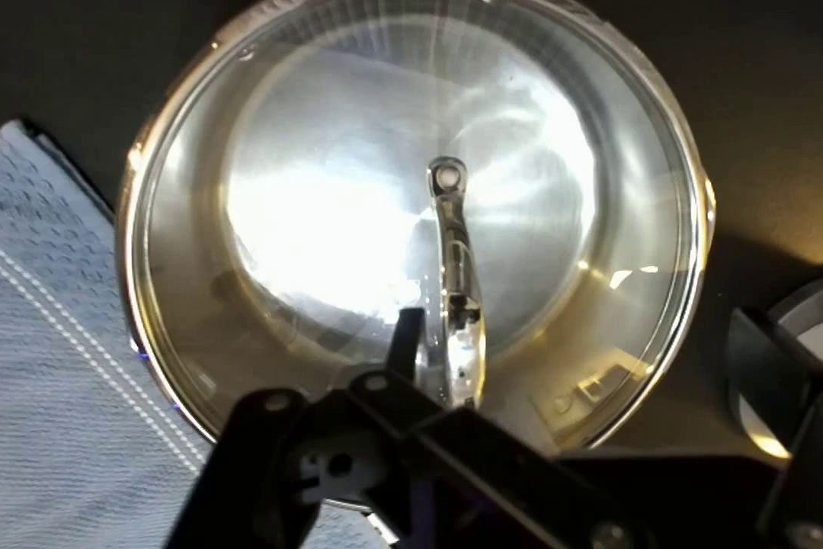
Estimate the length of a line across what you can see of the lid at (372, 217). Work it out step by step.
Actual size ≈ 24.4 cm
Opposite edges: (125, 206), (706, 233)
Size in pixels = √((706 − 125)² + (233 − 206)²) = 582 px
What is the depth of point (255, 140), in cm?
30.8
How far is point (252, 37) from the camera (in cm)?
20.1
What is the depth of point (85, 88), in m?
0.29
